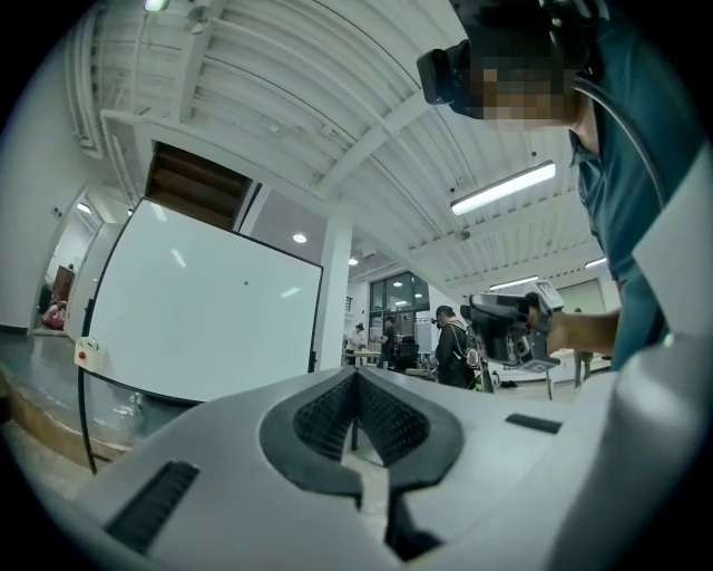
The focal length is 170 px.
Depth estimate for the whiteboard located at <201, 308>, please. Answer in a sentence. The camera sees the whiteboard located at <201, 308> at a depth of 0.61 meters.
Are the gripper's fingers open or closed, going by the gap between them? Partly open
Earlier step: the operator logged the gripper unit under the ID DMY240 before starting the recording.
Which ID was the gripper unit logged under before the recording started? DMY240
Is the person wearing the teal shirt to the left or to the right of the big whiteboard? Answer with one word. Right
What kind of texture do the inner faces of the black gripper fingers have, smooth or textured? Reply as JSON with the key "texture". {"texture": "textured"}
